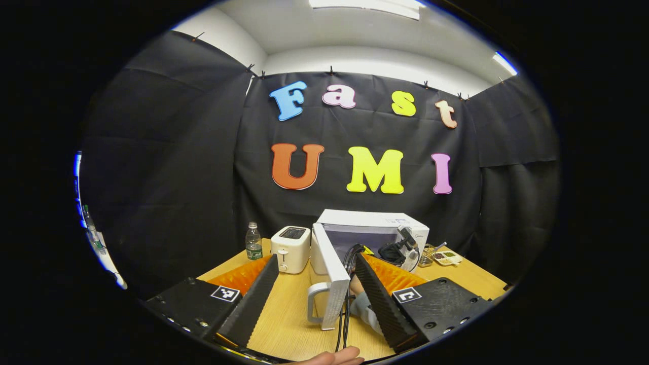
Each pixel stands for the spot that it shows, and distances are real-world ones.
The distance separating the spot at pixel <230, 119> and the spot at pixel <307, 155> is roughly 53.4 cm.
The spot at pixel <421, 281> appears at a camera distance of 8.0 cm.
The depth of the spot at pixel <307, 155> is 89.2 cm.
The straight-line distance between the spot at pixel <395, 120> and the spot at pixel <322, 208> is 76.7 cm.
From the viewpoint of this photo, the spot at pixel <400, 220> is 56.4 cm away.
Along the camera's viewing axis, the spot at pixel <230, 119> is 77.6 cm out.
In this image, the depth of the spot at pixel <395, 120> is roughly 88.2 cm.
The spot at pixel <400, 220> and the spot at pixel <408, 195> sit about 34.2 cm from each other.
